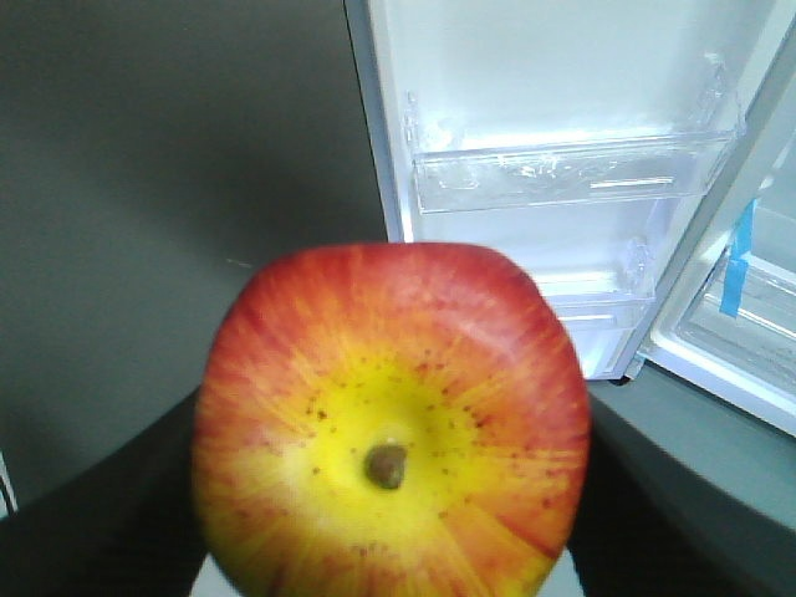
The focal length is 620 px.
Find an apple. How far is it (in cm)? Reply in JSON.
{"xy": [392, 423], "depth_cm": 10.0}
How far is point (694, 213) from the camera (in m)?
0.725
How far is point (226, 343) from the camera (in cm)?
11.1
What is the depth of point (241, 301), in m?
0.122
